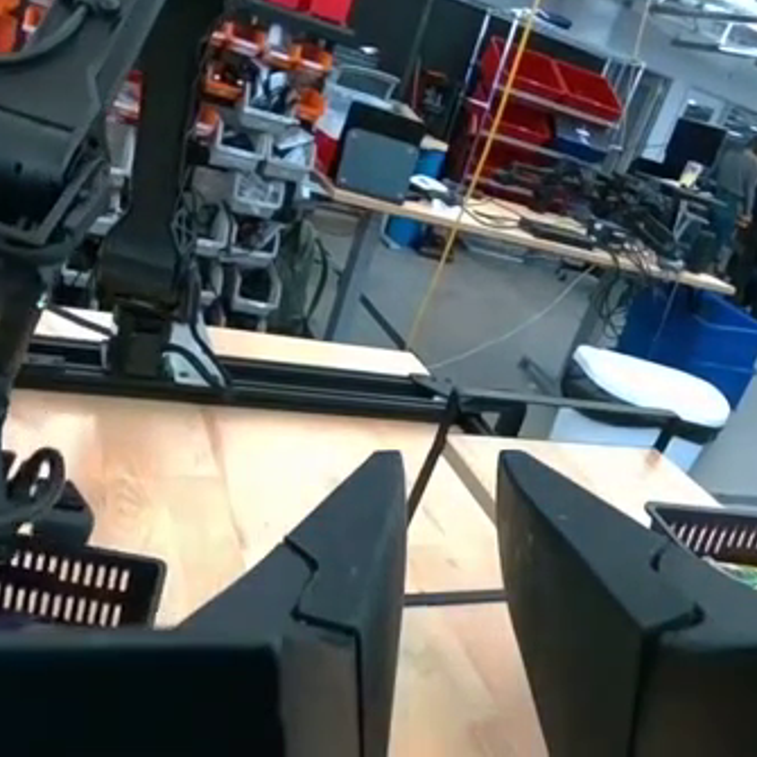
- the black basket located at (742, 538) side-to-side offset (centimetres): 18.9 right
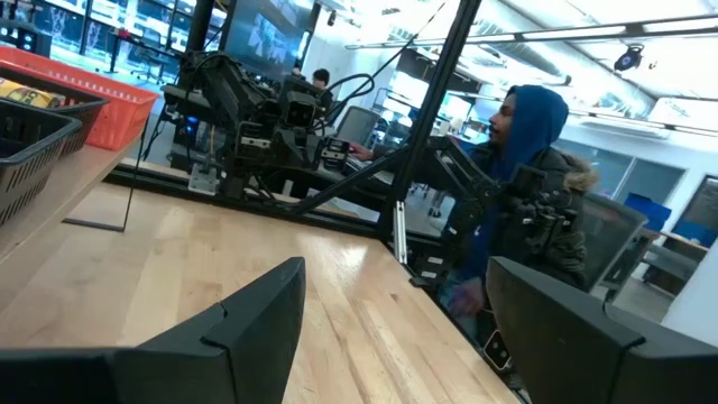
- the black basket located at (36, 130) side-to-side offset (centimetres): 28.1 left
